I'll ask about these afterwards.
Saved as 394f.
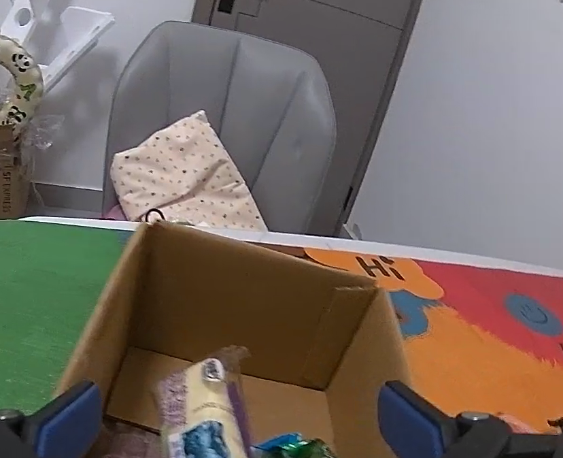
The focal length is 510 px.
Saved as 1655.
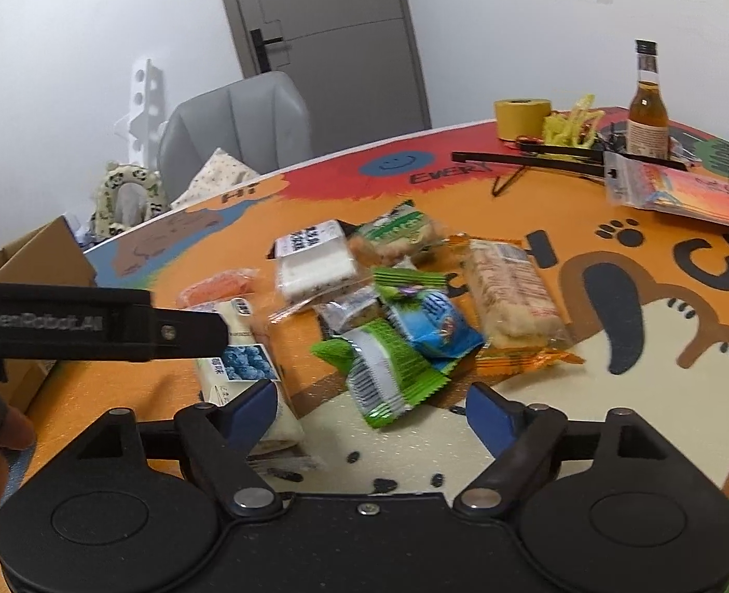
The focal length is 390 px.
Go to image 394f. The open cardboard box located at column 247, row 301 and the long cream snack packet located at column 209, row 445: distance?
approx 11.3 cm
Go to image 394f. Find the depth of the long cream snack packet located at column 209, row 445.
It's 22.6 cm away.
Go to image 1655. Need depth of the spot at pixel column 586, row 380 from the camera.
Maybe 16.0 cm.
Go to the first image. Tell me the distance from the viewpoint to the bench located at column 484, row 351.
That's 48.4 cm.
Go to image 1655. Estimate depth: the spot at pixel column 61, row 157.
Roughly 154.2 cm.
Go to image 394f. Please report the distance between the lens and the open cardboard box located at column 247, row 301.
Roughly 32.2 cm from the viewpoint.
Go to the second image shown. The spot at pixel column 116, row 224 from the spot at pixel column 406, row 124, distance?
Roughly 155.9 cm.
